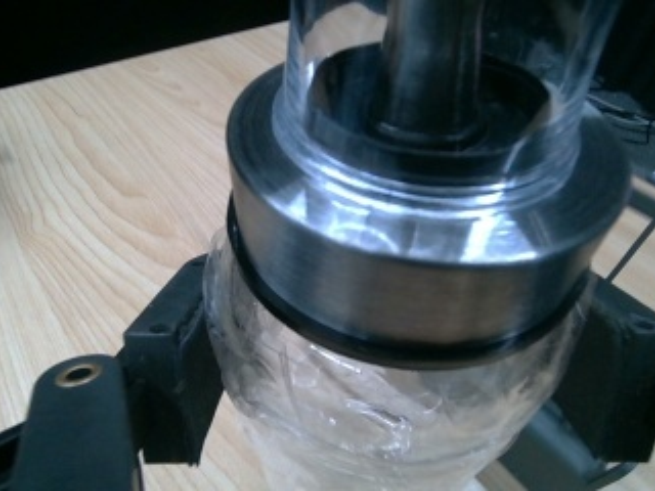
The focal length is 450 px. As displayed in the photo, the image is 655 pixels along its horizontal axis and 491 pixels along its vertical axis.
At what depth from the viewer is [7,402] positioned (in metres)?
0.219

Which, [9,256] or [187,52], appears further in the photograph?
[187,52]

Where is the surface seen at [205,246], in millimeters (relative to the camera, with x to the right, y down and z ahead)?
(-81, 1, 297)

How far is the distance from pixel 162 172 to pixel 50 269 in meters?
0.110

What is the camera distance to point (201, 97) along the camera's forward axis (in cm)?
43.1

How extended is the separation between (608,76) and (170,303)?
231.3 cm

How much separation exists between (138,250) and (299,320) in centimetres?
25.9

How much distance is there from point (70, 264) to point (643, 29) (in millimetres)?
2182

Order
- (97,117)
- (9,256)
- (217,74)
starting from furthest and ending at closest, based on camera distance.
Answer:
(217,74), (97,117), (9,256)

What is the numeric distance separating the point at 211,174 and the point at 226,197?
31 mm

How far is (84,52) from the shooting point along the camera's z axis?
139.3 centimetres

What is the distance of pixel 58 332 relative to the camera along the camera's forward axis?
24.6cm

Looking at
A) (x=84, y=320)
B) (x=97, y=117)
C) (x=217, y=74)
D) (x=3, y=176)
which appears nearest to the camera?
(x=84, y=320)

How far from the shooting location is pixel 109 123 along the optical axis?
15.40 inches

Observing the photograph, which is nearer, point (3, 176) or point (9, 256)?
point (9, 256)

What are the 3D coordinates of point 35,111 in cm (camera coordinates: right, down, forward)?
(-26.1, -12.0, 39.8)

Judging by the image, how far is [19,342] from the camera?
0.790 feet

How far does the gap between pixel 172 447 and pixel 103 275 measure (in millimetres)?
233

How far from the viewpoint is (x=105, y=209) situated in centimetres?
31.5

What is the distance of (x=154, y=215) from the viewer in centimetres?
31.4

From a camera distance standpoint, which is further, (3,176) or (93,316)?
(3,176)

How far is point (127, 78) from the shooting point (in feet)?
1.470

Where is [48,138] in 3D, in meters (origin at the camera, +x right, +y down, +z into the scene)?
(-0.233, -0.090, 0.372)
